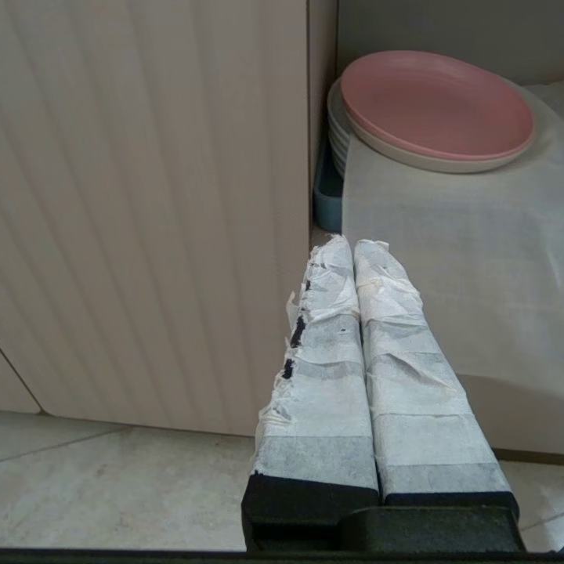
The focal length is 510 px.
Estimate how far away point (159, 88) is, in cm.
37.8
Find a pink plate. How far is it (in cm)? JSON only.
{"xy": [428, 103], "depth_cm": 55.2}
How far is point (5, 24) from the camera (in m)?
0.35
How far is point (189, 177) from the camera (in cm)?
43.2
